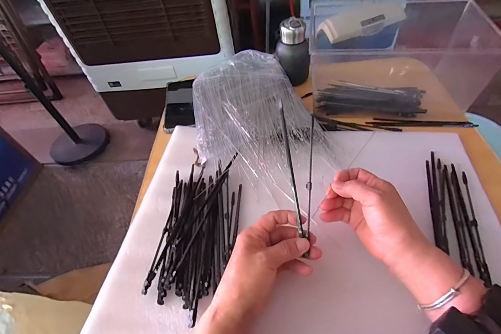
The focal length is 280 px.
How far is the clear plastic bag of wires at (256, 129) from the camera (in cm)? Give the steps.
Edge pixels: (223, 61), (316, 206)
Real span ≈ 31.0 cm
Apparent span = √((316 − 223)² + (206 − 61)²) = 172 px
Distance from the camera = focal length × real span ÷ apparent span = 280 × 31.0 ÷ 172 = 50.5 cm
